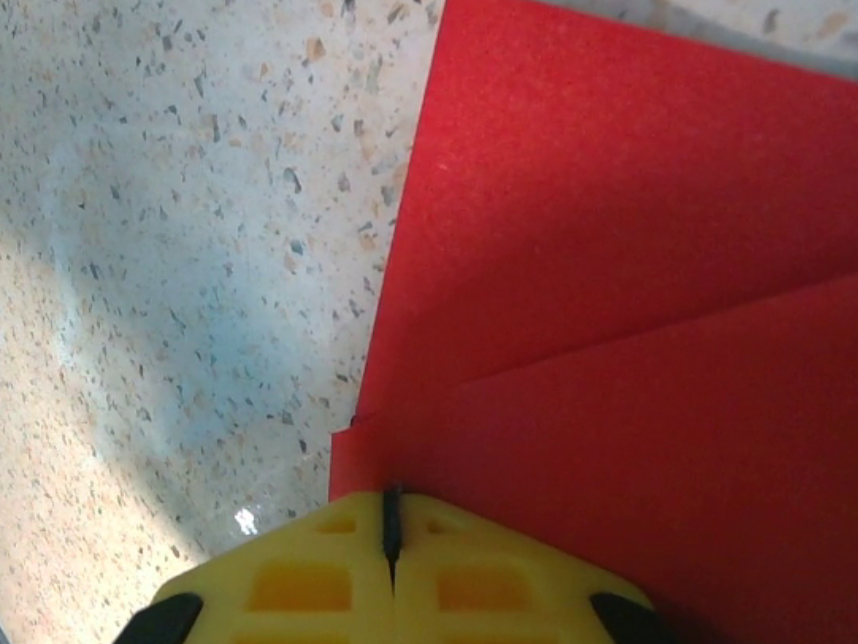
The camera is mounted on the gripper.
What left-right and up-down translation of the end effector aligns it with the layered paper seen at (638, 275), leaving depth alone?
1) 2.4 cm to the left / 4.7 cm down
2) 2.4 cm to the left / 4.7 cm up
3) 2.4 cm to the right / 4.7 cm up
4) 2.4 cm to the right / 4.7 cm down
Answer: 3) 2.4 cm to the right / 4.7 cm up
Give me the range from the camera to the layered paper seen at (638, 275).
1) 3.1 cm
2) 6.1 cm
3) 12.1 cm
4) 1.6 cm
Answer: 2) 6.1 cm
